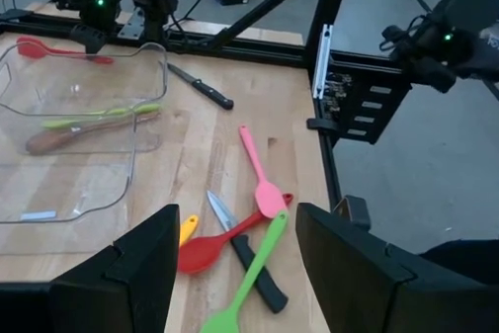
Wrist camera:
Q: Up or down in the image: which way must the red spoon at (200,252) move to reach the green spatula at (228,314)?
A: Down.
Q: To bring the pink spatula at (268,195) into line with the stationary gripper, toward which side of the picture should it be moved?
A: Left.
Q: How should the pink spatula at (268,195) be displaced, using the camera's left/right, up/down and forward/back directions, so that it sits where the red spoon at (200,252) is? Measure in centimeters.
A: Left 9.4 centimeters / down 6.2 centimeters / back 6.1 centimeters.
